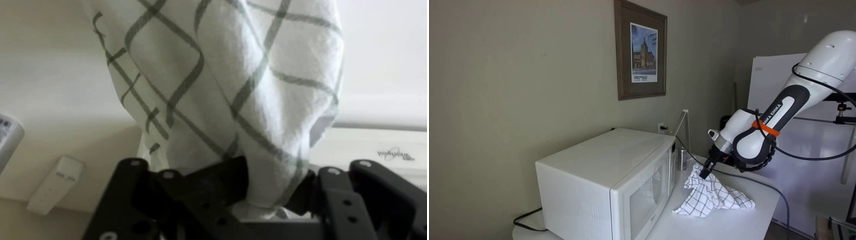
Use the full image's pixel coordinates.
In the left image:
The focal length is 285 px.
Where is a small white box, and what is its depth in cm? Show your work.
Pixel: (55, 185)
Edges: (44, 178), (66, 193)
Span in pixels = √((66 - 44)² + (193 - 178)²) = 27 px
Physical span ≈ 4.9 cm
Distance = focal length × physical span / span in pixels = 285 × 4.9 / 27 = 51.7 cm
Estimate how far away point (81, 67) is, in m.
0.34
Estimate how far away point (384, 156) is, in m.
0.34
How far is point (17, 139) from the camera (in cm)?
43.8
